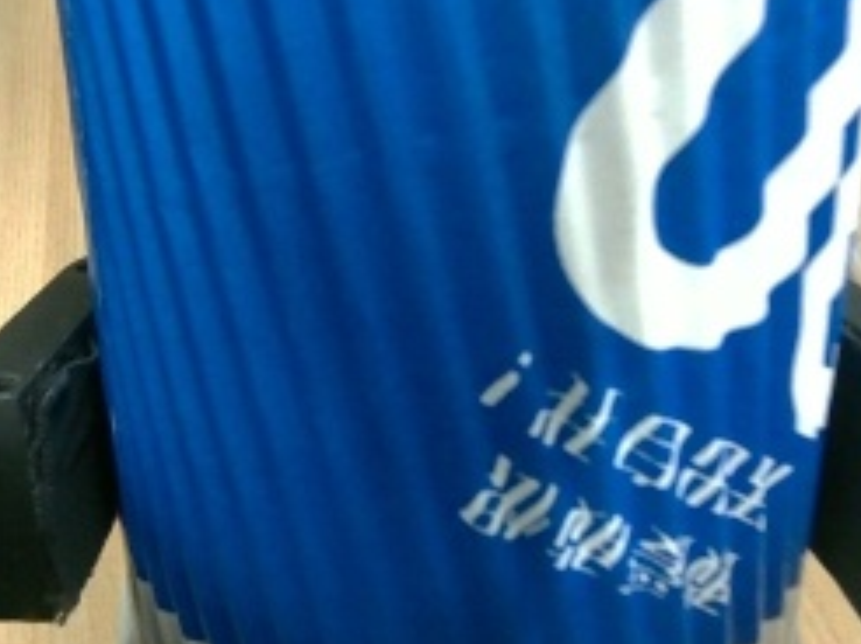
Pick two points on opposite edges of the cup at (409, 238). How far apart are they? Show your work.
Actual size ≈ 5.6 cm
Edges: (92, 238), (848, 238)
Size in pixels = 848 - 92 = 756 px
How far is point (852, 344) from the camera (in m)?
0.070
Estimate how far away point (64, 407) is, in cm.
6.9
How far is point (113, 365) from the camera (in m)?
0.064
